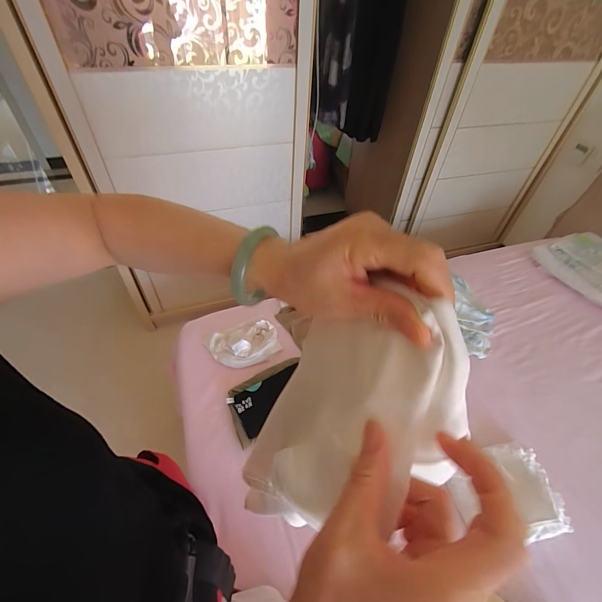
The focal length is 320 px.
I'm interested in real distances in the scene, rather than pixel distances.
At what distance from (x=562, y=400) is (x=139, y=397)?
182.9 cm

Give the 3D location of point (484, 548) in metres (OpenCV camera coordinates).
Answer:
(0.079, 0.106, 0.138)

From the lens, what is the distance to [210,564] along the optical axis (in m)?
0.34

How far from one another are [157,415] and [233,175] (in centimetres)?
125.4

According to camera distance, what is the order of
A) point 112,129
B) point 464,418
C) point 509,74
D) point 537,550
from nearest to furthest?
1. point 464,418
2. point 537,550
3. point 112,129
4. point 509,74

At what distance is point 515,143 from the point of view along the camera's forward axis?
5.298 feet

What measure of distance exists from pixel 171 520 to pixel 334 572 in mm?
200

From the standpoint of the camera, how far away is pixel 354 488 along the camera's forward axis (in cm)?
16.7

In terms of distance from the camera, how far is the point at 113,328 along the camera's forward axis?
5.367 ft

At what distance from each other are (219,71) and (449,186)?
1.25 metres

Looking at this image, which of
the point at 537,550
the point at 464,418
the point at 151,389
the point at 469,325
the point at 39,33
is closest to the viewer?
the point at 464,418

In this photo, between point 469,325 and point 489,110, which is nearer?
point 469,325

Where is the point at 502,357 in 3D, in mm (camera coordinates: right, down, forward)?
(722, 204, 1152)

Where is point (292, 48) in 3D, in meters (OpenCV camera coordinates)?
(-0.026, -0.819, 1.039)

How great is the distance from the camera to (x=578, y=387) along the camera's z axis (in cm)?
106.7

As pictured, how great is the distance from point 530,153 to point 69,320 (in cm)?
252.7

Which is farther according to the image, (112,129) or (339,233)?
(112,129)

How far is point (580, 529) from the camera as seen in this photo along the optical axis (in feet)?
2.59

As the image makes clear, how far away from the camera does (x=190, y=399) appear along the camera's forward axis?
3.132 feet

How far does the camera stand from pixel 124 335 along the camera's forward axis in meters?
1.66

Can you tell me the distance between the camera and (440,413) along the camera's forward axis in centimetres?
18.0

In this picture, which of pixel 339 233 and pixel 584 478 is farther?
pixel 584 478

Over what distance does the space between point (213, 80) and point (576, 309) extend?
1.59 m
